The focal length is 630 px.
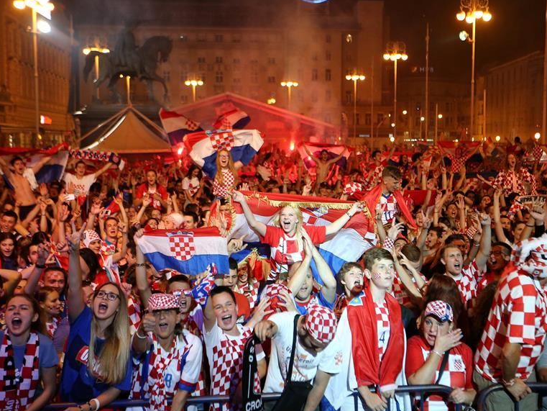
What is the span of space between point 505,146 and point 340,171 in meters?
6.42

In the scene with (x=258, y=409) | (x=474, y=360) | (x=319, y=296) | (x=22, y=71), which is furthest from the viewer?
(x=22, y=71)

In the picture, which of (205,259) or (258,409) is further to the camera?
(205,259)

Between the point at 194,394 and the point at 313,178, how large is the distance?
38.7ft

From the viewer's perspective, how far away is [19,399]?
457cm

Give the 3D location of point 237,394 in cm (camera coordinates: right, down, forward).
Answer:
(-26, 135, 456)

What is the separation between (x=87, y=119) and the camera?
3754cm

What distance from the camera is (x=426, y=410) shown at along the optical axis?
14.7 feet

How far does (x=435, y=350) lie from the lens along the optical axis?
14.0ft

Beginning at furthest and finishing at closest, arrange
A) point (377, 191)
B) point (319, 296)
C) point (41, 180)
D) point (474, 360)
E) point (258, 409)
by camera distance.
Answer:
point (41, 180) > point (377, 191) > point (319, 296) > point (474, 360) > point (258, 409)

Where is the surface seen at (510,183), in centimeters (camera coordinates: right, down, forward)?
(423, -38, 1108)

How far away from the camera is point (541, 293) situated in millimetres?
4502

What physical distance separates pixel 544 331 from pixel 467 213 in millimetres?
5235

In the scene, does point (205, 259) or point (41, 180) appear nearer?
point (205, 259)

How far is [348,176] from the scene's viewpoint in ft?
49.9

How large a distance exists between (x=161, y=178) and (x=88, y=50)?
179 ft

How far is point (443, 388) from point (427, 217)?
3.63 metres

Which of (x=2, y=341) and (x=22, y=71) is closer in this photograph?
(x=2, y=341)

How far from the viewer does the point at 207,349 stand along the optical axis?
4.82m

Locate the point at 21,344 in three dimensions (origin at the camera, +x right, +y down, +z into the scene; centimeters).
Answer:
(-181, 100, 463)

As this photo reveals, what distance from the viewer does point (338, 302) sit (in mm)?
5952

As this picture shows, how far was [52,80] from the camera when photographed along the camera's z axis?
66.6 m

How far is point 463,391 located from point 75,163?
12.3 m
